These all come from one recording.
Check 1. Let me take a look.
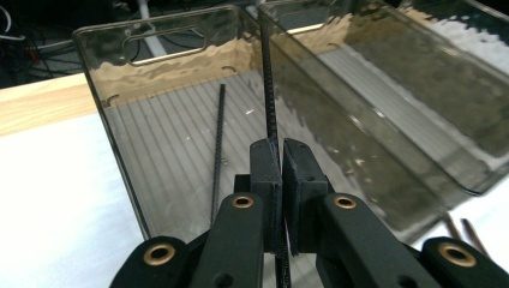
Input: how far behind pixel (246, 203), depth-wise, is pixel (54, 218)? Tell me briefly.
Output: 12.5 centimeters behind.
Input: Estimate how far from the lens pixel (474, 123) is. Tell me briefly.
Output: That's 28.0 centimeters.
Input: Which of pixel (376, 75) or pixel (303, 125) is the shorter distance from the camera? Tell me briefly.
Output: Pretty sure it's pixel (303, 125).
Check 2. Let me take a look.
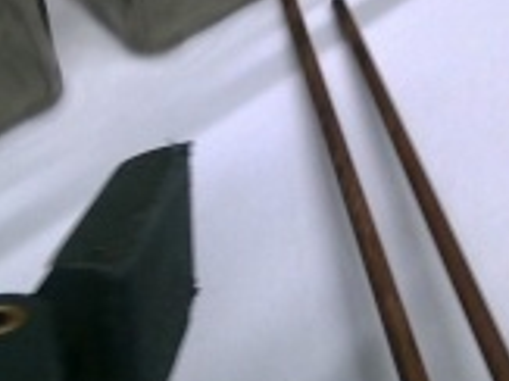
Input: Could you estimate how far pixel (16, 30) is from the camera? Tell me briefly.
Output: 16.7 centimeters, roughly.
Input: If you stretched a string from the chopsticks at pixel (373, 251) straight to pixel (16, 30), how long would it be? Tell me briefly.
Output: Roughly 10.2 centimeters.
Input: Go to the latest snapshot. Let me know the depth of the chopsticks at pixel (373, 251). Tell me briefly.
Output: Its depth is about 16.7 centimeters.
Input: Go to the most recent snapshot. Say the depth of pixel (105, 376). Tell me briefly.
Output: Approximately 7.4 centimeters.
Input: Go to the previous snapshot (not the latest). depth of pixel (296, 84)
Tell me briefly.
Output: 22.9 centimeters from the camera.
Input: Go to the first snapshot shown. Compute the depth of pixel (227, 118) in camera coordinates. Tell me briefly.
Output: Somewhere near 27.3 centimeters.
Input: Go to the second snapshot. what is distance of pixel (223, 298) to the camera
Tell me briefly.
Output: The depth is 16.6 centimeters.
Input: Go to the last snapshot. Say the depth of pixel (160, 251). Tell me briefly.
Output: Estimated at 8.3 centimeters.
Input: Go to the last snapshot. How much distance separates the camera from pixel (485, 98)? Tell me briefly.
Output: Around 20.5 centimeters.
